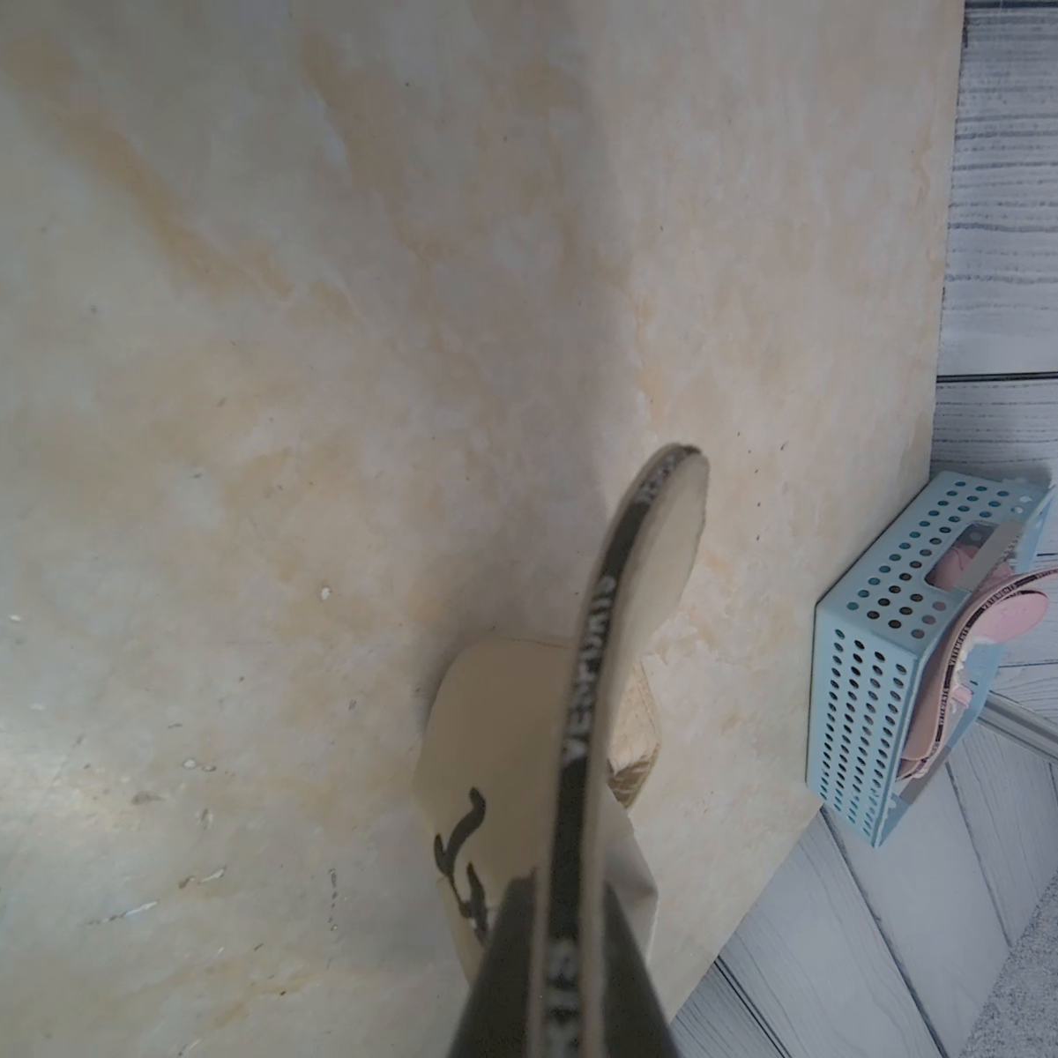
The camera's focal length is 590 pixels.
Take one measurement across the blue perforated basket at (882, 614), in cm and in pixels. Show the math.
Physical span ≈ 30.0 cm
Edges: (828, 806), (972, 476)
Span in the image = √((972 - 828)² + (806 - 476)²) = 360 px
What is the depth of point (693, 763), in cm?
42.0
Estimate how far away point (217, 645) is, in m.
0.172
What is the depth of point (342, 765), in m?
0.220
